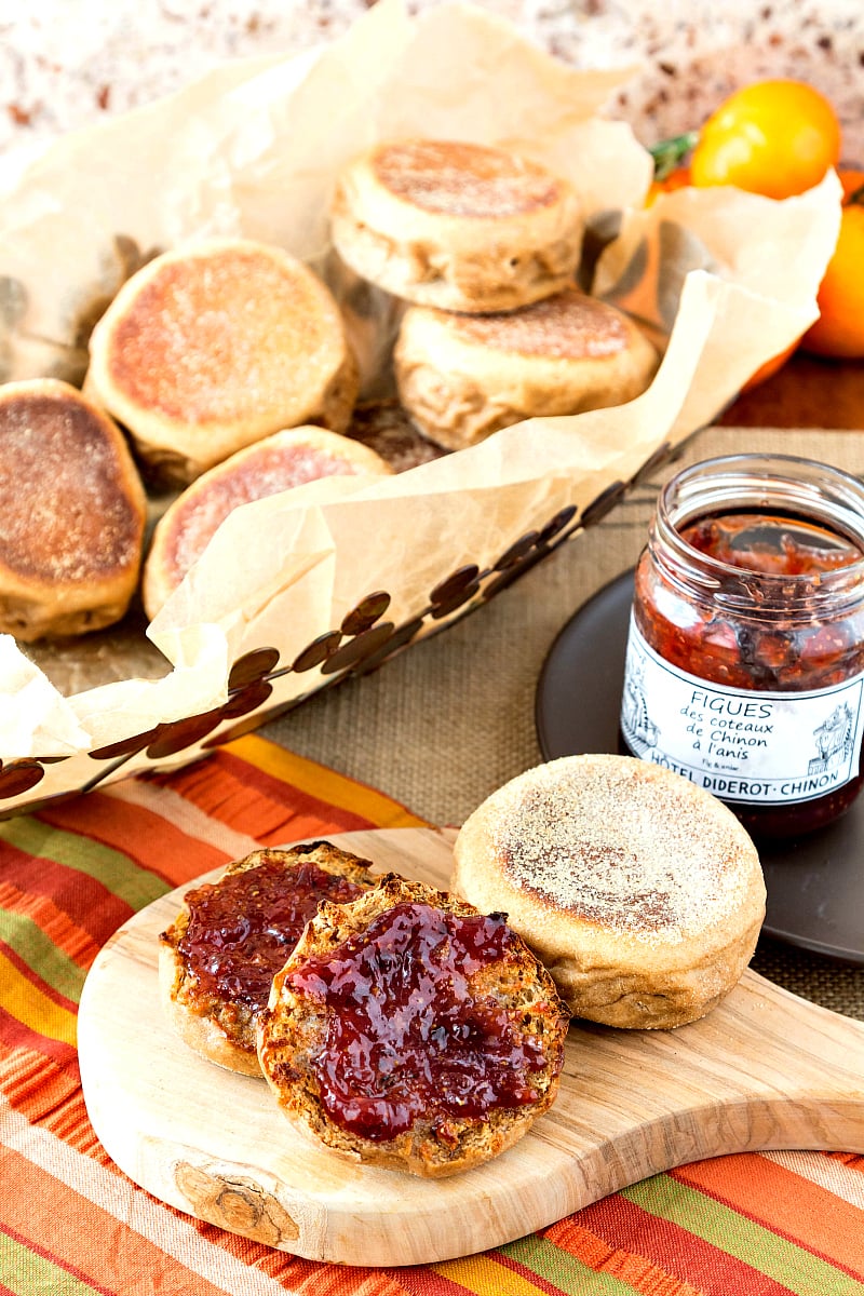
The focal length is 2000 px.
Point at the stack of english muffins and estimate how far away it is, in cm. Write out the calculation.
Pixel: (485, 287)
Edge pixels: (376, 145), (578, 413)
Size in pixels = sqrt((578 - 376)^2 + (413 - 145)^2) = 336 px
True size ≈ 11.3 cm
Depth = focal length * true size / size in pixels = 2000 * 11.3 / 336 = 67.3 cm
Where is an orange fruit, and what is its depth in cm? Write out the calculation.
Pixel: (768, 140)
Edge pixels: (690, 161), (837, 121)
Size in pixels = sqrt((837 - 690)^2 + (161 - 121)^2) = 152 px
True size ≈ 6.5 cm
Depth = focal length * true size / size in pixels = 2000 * 6.5 / 152 = 85.5 cm
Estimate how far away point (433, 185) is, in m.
0.695
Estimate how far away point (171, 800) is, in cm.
60.9
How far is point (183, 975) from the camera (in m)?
0.502
